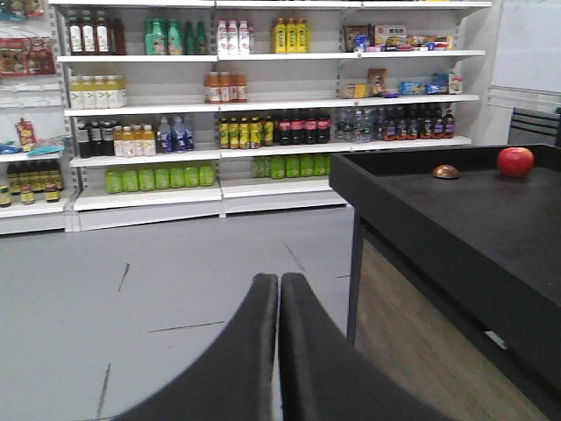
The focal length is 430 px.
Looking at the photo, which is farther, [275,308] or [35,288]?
[35,288]

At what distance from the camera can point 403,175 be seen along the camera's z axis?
1.040 metres

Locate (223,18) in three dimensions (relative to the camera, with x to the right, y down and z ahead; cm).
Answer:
(-32.9, -108.3, 265.1)

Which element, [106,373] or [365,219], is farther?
[106,373]

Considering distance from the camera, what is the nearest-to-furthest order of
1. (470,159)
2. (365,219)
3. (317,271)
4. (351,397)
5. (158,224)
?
(351,397) → (365,219) → (470,159) → (317,271) → (158,224)

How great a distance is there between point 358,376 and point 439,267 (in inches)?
28.98

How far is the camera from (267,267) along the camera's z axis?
7.605 ft

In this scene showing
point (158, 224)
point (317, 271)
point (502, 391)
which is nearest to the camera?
point (502, 391)

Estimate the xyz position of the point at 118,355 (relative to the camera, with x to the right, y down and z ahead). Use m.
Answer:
(-0.609, 0.612, 1.685)

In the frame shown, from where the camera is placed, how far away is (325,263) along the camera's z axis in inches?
92.53

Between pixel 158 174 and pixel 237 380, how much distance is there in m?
2.904

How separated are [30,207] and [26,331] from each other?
1090 millimetres

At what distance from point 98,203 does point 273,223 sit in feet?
3.587

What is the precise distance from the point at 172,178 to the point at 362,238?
2115 millimetres

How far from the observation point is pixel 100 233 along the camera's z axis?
8.764 ft

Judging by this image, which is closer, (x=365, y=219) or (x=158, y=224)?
(x=365, y=219)

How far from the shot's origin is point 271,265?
232.7cm

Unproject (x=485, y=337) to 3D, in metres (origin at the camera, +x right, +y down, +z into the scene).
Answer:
(0.327, 0.221, 0.686)

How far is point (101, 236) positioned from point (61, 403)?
1298mm

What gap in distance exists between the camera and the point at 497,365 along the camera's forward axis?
2.121 ft

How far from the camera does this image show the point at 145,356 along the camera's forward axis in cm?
167.4

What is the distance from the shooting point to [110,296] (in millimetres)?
2071

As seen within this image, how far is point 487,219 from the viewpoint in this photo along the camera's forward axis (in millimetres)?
892
